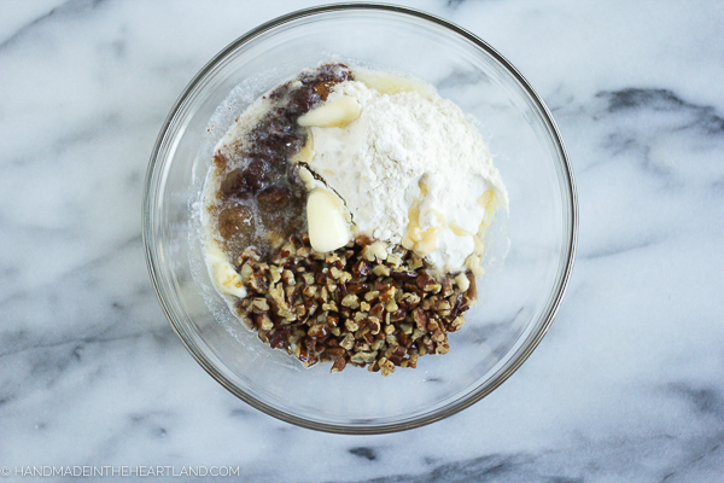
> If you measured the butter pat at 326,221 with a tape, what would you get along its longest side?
3.1 cm
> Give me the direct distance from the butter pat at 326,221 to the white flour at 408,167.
4.8 cm
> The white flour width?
9.9 cm
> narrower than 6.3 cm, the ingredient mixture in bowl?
no
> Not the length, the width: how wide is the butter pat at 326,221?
1.9 cm
